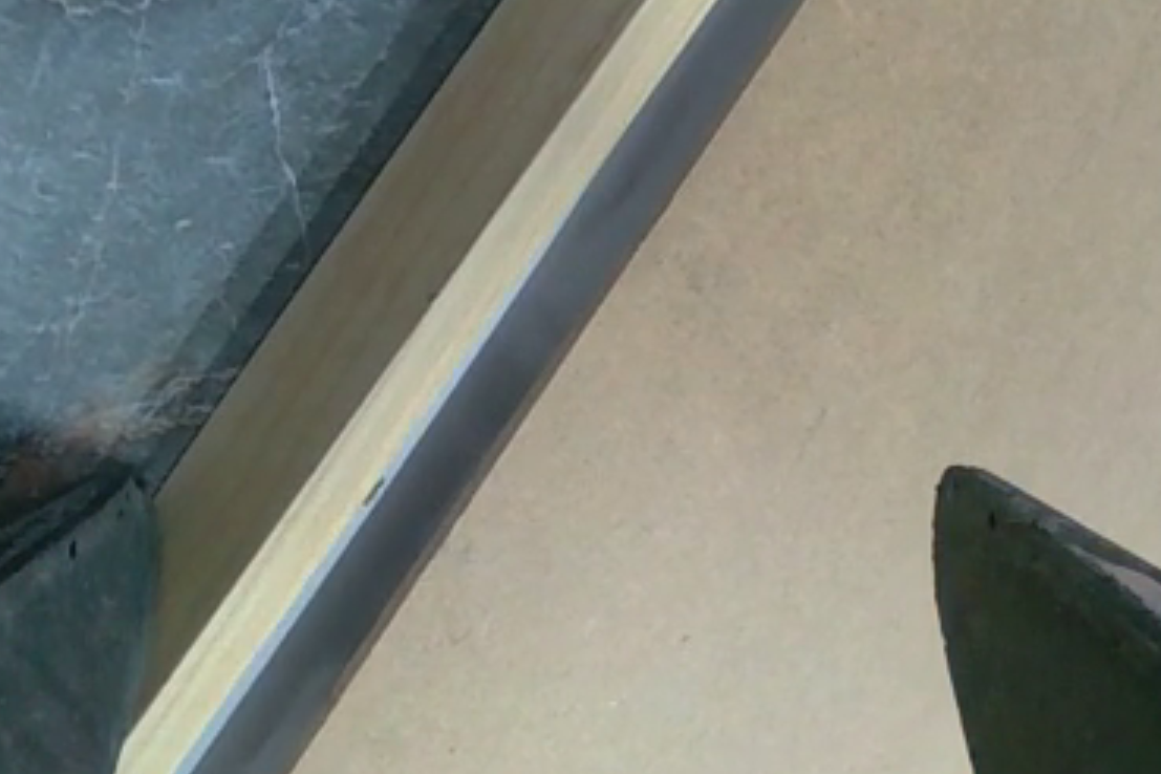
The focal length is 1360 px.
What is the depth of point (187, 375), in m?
0.146
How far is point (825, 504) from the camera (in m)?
0.251
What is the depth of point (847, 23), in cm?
19.1
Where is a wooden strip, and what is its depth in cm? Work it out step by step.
Location: (404, 294)
Opposite edges: (416, 123), (557, 223)
Apparent span = √((557 - 416)² + (223 - 123)²) = 173 px
Real span ≈ 2.0 cm
Distance from the camera = focal length × real span / apparent span = 1360 × 2.0 / 173 = 15.7 cm
